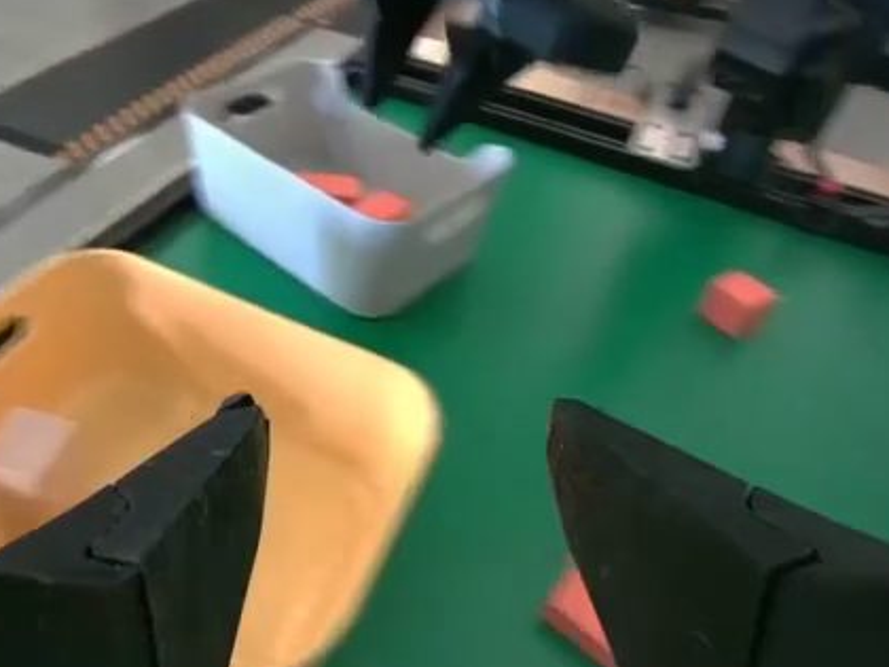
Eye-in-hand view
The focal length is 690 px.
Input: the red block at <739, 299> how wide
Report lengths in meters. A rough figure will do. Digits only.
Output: 0.04
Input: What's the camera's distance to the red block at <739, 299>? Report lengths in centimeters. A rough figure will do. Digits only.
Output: 44
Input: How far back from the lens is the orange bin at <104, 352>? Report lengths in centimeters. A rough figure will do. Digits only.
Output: 36
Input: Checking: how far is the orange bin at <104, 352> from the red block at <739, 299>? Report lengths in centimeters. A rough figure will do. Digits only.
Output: 39
